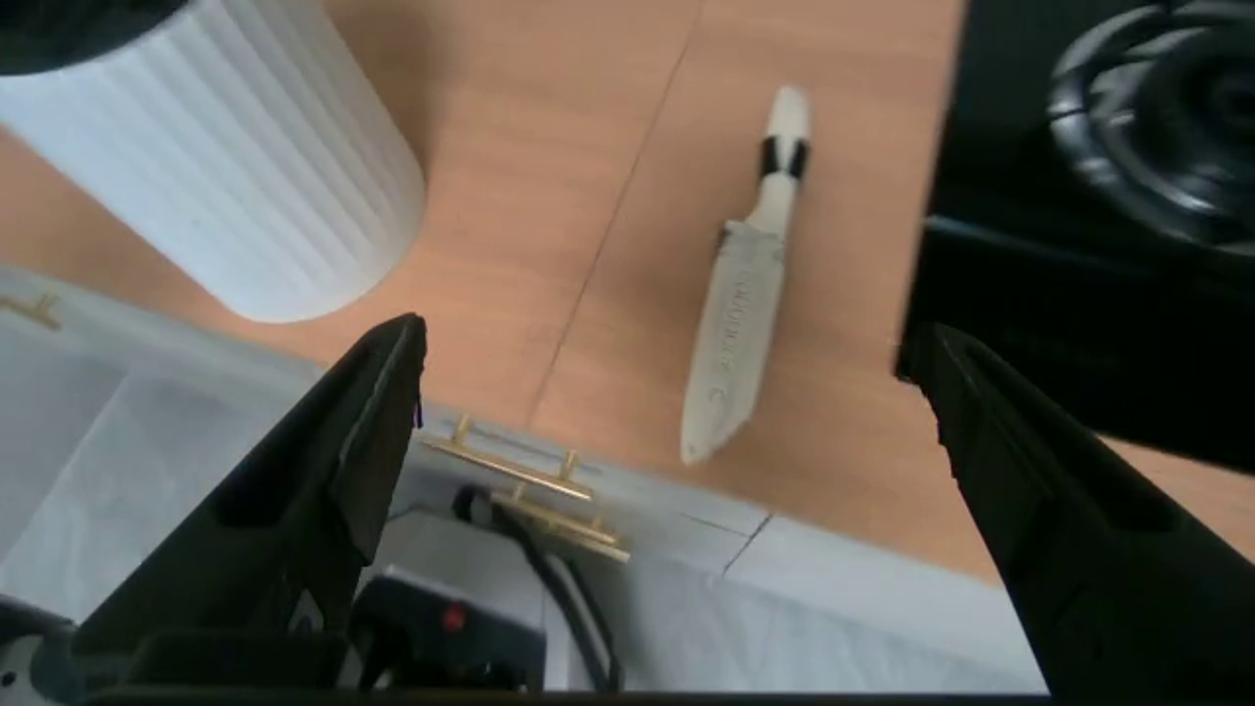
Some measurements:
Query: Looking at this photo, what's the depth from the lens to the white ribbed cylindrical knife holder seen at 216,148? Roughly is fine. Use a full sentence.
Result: The distance between the lens and the white ribbed cylindrical knife holder seen at 216,148 is 291 mm.
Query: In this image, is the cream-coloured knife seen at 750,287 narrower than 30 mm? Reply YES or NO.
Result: NO
